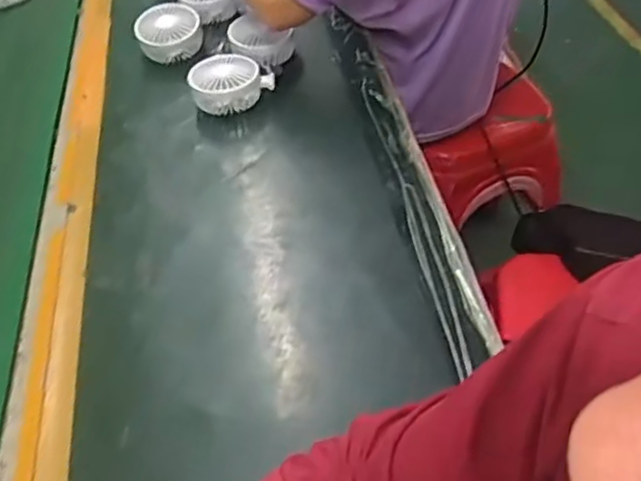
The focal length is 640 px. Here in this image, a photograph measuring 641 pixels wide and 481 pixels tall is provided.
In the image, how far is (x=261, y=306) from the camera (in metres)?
0.612

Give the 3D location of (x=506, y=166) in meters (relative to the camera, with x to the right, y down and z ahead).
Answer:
(0.325, -0.129, 1.103)

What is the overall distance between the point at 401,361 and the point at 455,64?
0.565m

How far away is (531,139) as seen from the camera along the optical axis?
110.7 cm

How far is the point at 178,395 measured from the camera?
57.4cm

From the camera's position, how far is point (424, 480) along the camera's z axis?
35.3 centimetres

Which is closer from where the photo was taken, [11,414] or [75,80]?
[11,414]

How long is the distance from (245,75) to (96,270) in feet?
0.990

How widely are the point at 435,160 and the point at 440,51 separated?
201 mm

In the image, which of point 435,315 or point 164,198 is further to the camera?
point 164,198

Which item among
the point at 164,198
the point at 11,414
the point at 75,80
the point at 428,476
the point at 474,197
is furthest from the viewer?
the point at 474,197

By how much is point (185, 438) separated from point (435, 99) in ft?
2.175

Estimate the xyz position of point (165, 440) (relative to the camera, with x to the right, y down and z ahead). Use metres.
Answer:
(-0.132, 0.170, 0.553)

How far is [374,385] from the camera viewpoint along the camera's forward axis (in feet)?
1.846

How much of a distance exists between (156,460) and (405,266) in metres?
0.282

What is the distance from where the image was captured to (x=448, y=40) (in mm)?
917

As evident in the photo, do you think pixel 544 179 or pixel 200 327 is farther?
pixel 544 179

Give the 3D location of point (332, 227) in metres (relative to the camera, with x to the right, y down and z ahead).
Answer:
(0.013, -0.013, 0.670)

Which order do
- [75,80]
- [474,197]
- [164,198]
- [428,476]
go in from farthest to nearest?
[474,197] → [75,80] → [164,198] → [428,476]

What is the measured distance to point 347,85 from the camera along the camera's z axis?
2.726ft

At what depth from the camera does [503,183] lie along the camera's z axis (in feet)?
3.636

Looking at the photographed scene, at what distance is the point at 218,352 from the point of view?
1.954 feet

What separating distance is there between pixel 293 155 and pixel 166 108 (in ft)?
0.657
